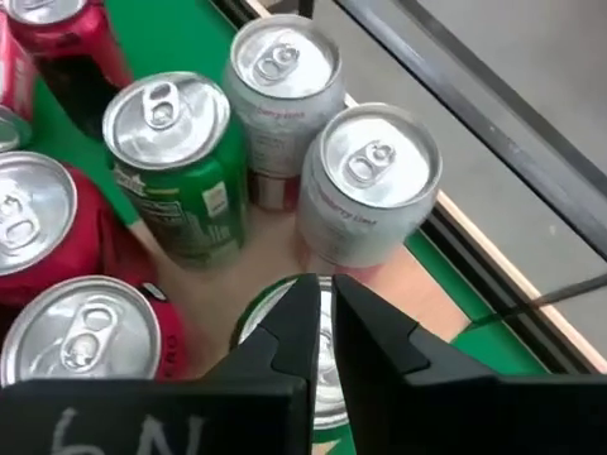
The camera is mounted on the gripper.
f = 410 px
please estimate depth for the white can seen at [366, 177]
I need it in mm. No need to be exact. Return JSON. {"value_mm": 179}
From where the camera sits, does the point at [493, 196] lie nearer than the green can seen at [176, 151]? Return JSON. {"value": false}
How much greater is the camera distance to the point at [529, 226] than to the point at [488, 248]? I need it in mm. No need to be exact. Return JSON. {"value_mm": 949}
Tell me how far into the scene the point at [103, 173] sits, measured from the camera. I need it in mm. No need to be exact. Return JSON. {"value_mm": 349}
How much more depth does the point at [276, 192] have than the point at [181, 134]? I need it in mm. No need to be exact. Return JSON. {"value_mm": 90}
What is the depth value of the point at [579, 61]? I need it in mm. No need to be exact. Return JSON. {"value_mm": 1655}
